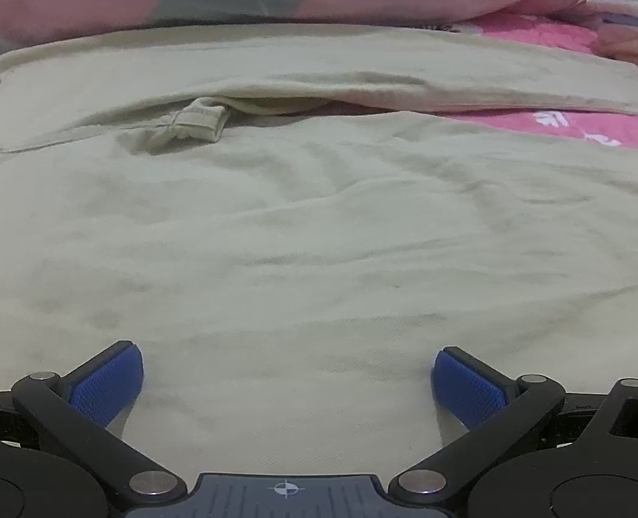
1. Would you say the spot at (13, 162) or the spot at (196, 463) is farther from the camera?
The spot at (13, 162).
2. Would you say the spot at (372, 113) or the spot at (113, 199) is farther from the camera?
The spot at (372, 113).
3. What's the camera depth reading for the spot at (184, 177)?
223 mm.
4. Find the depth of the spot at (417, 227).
208 mm.
